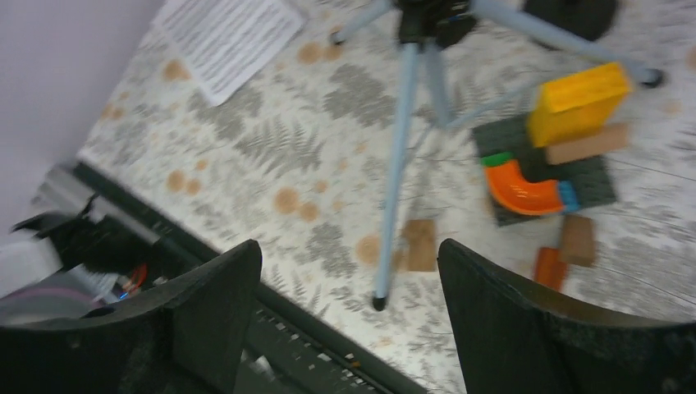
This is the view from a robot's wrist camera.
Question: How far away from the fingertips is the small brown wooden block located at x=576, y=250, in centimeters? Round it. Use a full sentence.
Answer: Measured from the fingertips, the small brown wooden block located at x=576, y=250 is 30 centimeters away.

